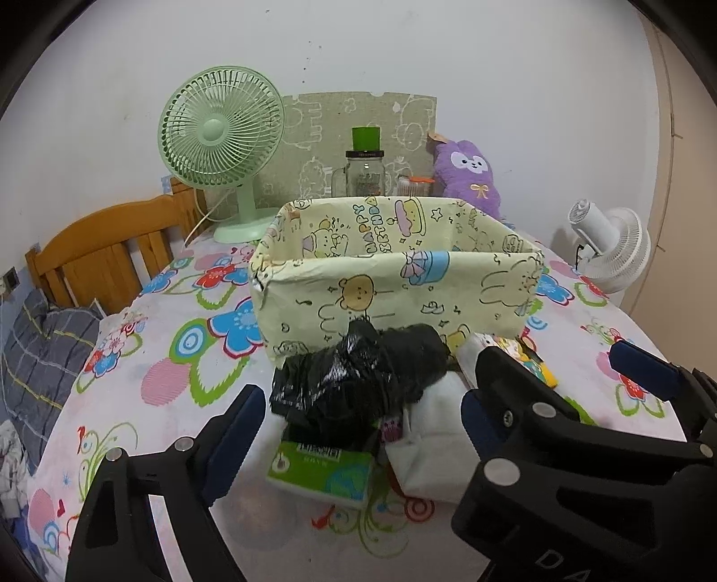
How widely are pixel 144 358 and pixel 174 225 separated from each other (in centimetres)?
47.8

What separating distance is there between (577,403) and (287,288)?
231 millimetres

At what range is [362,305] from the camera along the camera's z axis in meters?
0.159

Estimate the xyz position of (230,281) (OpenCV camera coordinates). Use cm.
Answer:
(-17.0, -4.0, 32.7)

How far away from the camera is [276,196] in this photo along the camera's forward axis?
581mm

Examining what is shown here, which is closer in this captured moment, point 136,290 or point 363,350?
point 363,350

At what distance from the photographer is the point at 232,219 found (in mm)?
507

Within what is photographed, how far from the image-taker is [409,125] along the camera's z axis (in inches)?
20.26

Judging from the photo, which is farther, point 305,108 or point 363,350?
point 305,108

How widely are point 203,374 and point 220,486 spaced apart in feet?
0.539

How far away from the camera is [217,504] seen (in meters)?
0.117

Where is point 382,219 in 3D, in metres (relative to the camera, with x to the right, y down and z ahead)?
(0.022, -0.098, 0.275)

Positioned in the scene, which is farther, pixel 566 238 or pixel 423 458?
pixel 566 238

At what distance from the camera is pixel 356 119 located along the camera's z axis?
0.499m

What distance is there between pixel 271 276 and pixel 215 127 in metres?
0.336

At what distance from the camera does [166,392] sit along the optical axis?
0.183 meters

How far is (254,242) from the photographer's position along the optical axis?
0.442 metres
